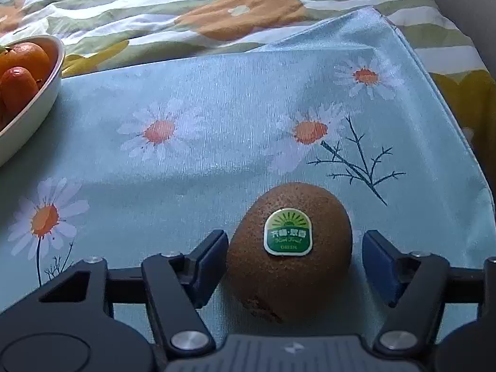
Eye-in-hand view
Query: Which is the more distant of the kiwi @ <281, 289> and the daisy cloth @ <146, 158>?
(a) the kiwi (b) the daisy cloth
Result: b
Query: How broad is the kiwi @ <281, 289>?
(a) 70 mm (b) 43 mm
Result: b
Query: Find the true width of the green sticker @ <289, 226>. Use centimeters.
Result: 1.6 cm.
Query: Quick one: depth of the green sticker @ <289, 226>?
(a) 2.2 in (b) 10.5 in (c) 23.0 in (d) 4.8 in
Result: d
